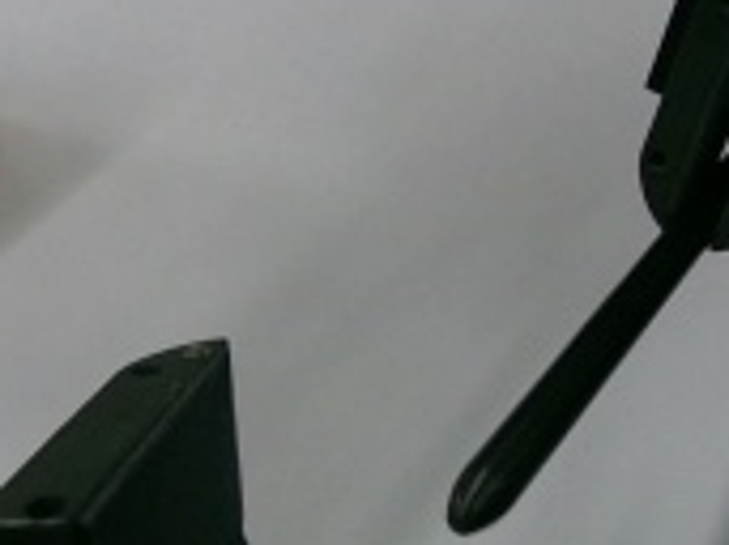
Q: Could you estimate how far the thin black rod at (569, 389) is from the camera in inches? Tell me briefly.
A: 4.8 inches or so.
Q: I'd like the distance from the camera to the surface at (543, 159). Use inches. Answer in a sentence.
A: The camera is 11.0 inches from the surface at (543, 159).
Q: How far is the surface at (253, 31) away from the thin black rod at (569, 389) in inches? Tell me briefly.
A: About 10.5 inches apart.
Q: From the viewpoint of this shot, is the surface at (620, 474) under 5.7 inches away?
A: no
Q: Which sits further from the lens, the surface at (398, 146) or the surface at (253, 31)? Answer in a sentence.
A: The surface at (253, 31) sits farther back.
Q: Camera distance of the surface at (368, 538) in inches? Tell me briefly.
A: 7.6 inches, roughly.
